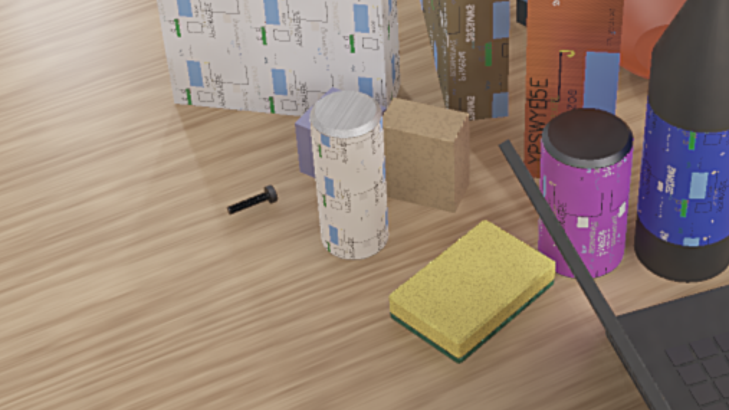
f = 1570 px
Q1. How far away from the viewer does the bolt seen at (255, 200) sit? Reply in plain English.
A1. Approximately 126.6 cm.

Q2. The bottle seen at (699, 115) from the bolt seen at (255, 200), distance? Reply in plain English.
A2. The distance is about 37.5 cm.

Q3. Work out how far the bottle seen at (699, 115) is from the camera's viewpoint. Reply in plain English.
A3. 107.7 cm.

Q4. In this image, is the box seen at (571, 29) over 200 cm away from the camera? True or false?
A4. false

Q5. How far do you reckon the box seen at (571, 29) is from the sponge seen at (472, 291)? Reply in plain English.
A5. ~20.9 cm

